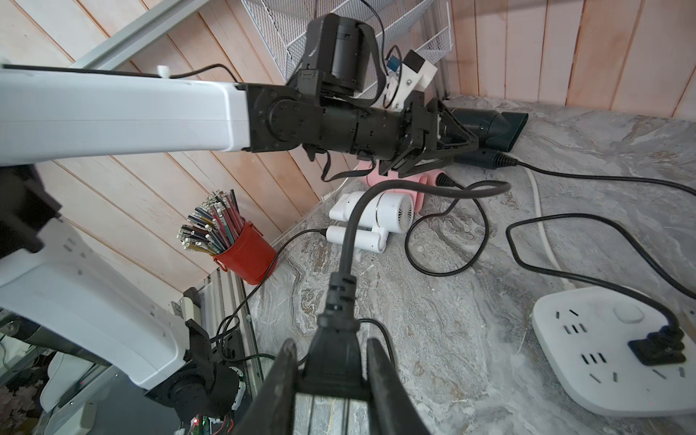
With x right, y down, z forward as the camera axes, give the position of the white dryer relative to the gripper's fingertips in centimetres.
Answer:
(9.5, -5.3, 31.1)
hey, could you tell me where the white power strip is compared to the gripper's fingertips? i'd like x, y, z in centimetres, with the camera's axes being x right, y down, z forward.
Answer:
(24.3, 7.8, 11.1)
